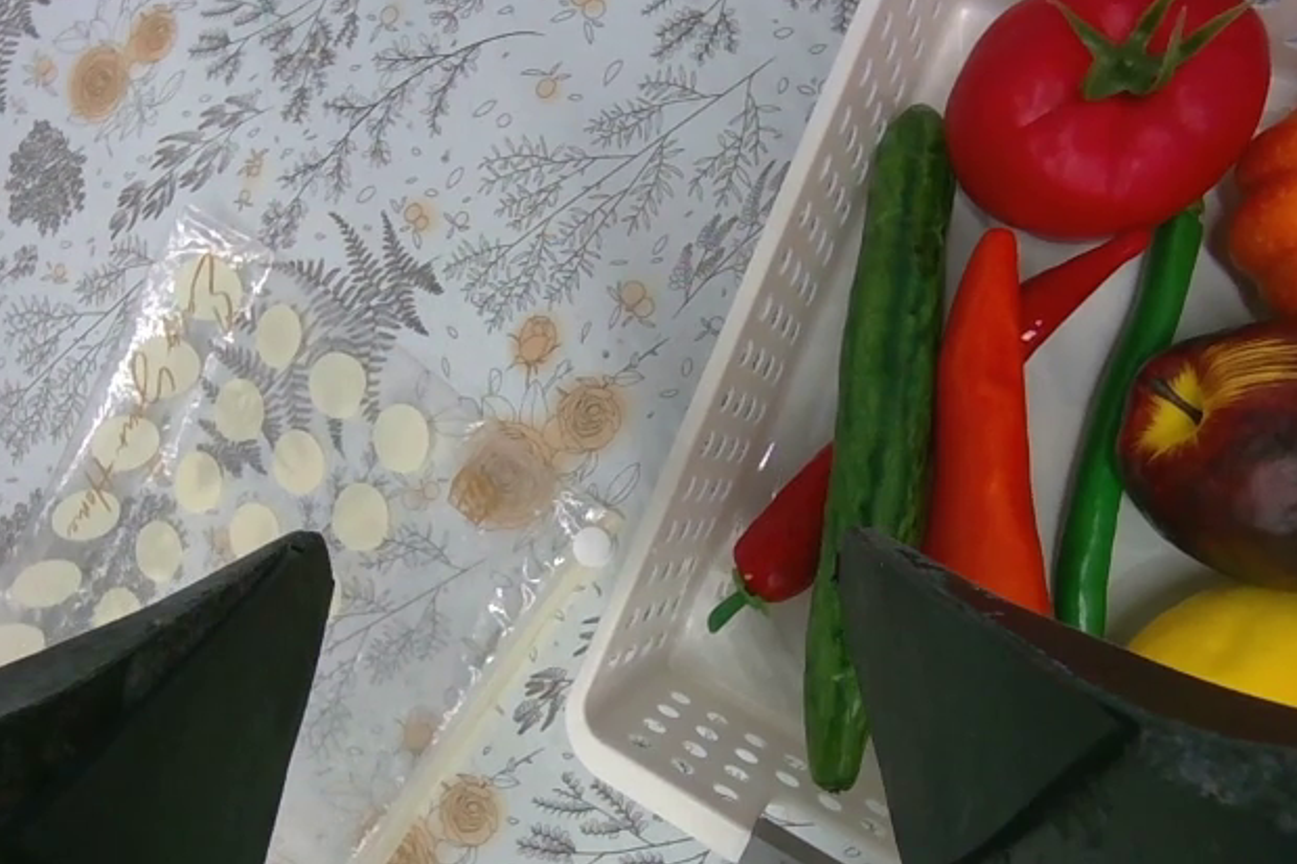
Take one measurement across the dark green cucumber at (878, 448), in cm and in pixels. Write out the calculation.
Physical size ≈ 2.8 cm
Edge pixels: (836, 443), (929, 454)
Size in the image = √((929 − 836)² + (454 − 443)²) = 94 px
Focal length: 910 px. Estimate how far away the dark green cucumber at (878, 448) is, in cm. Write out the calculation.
Distance from the camera = focal length × physical size / size in the image = 910 × 2.8 / 94 = 27.1 cm
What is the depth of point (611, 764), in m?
0.268
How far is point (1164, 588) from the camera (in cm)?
28.5
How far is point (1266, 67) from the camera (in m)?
0.245
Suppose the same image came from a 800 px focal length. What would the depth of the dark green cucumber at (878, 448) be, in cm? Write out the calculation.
Distance from the camera = focal length × physical size / size in the image = 800 × 2.8 / 94 = 23.8 cm
